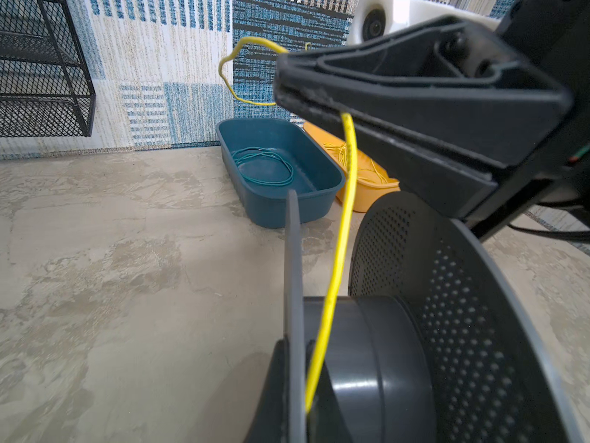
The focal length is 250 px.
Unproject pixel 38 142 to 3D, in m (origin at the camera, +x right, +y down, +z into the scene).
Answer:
(-0.429, -0.124, 0.424)

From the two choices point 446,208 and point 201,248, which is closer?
point 446,208

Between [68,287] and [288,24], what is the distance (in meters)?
0.54

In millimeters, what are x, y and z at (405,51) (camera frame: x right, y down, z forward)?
(43, -61, 92)

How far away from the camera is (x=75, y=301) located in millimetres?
258

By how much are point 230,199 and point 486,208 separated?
36.8 cm

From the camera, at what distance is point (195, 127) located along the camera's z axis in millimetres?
525

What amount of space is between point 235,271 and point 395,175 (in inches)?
10.22

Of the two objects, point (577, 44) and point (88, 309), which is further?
point (88, 309)

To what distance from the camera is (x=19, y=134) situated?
1.003 feet

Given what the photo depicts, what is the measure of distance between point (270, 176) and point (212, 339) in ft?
0.96

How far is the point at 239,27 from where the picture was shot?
457mm

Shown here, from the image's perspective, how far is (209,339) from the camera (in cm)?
25.1

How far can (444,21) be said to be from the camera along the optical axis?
3.70 inches

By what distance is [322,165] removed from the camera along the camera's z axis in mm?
438

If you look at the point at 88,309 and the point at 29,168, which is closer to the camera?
the point at 88,309

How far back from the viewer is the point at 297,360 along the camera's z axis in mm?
70

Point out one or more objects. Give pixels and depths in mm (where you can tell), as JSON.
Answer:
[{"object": "blue bin", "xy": [265, 209], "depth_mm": 335}, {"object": "yellow cable", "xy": [339, 249]}]
